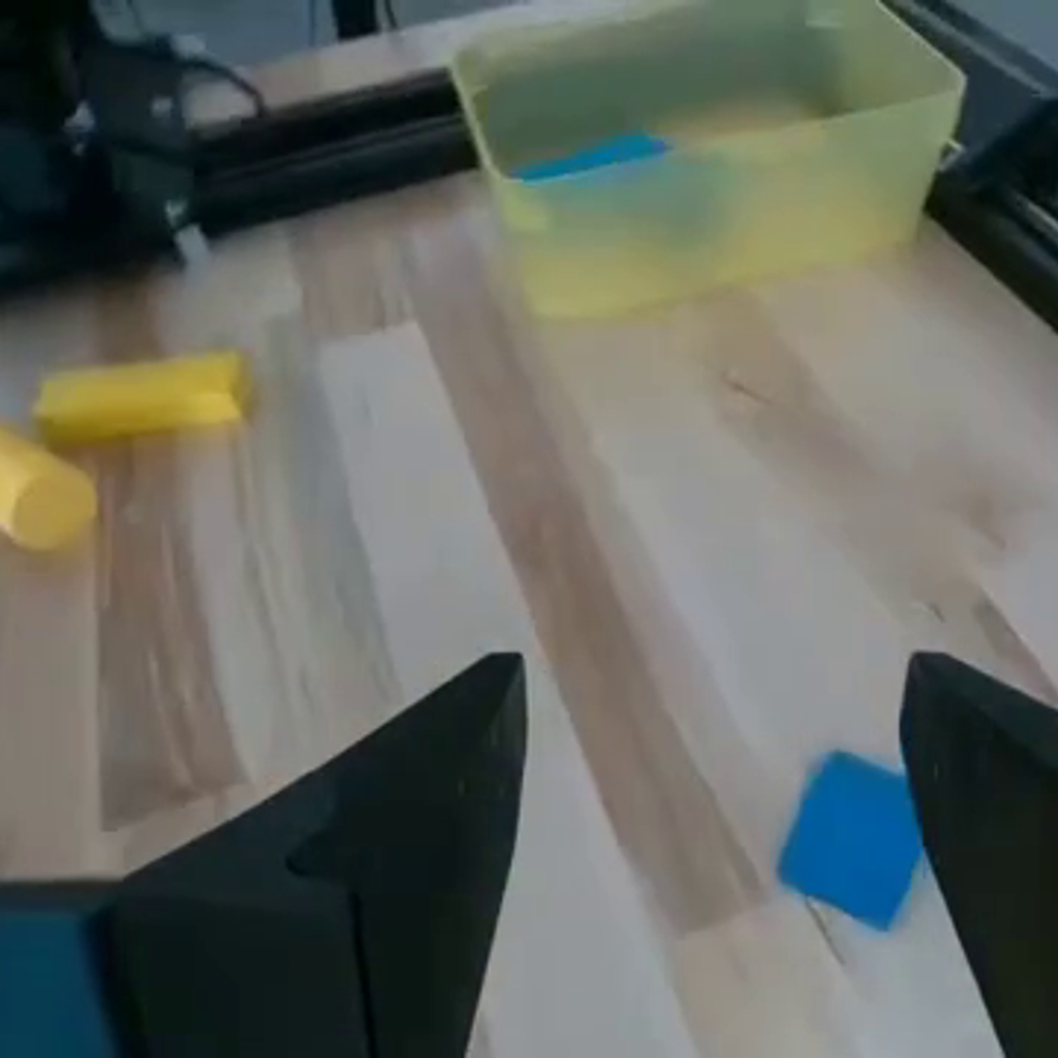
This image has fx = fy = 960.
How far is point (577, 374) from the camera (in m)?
0.357
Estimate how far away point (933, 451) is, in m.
0.323
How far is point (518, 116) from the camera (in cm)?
42.6
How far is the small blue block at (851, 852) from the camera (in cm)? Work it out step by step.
True size ~ 3.6 cm
Edges: (831, 903), (886, 767)
Size in pixels = sqrt((886 - 831)**2 + (903 - 767)**2) = 147 px
Depth = focal length * true size / size in pixels = 960 * 3.6 / 147 = 23.5 cm
